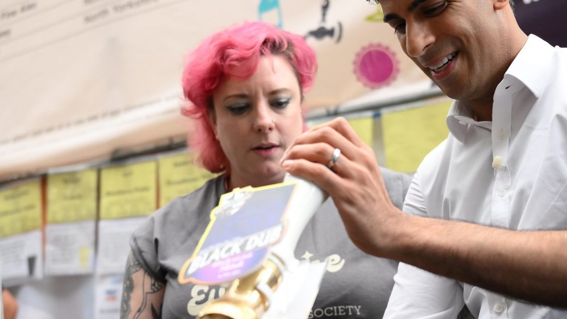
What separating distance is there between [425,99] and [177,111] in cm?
82

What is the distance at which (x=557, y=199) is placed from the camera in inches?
41.2

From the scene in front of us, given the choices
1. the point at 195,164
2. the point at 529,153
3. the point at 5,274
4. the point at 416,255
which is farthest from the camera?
the point at 5,274

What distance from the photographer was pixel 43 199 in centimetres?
273

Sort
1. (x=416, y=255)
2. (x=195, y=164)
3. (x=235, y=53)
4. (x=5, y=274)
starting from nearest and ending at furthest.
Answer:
1. (x=416, y=255)
2. (x=235, y=53)
3. (x=195, y=164)
4. (x=5, y=274)

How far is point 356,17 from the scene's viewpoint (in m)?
1.99

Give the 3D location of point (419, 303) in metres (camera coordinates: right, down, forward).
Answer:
(0.20, 0.22, 1.20)

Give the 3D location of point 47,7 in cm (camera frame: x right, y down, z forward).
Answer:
(-82, -53, 283)

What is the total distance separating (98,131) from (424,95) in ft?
3.81

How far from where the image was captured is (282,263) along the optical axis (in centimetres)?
70

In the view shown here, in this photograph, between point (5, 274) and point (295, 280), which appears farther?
point (5, 274)

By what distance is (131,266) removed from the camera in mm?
1654

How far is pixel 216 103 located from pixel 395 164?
505mm

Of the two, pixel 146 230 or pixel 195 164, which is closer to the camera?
pixel 146 230

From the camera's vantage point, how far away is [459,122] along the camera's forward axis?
1254 millimetres

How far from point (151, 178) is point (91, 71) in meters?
0.47

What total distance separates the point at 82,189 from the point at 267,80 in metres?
1.22

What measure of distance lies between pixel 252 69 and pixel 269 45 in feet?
0.23

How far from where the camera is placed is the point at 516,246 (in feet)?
2.68

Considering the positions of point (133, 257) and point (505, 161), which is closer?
point (505, 161)

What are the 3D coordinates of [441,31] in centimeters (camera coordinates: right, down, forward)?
(22, -18, 113)

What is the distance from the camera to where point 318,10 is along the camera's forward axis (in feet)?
6.81

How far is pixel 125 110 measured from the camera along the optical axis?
2.52 metres
